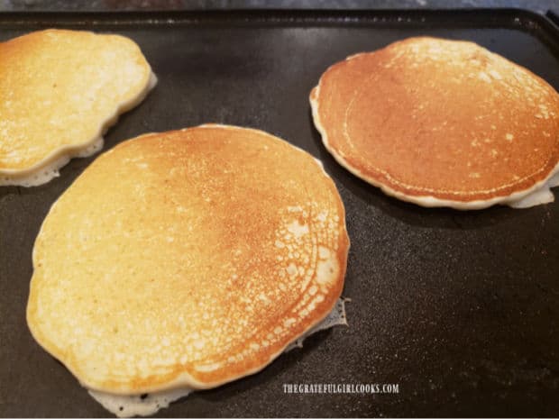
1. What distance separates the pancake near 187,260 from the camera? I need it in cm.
25.7 cm
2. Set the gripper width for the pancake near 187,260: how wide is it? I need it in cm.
13.5 cm
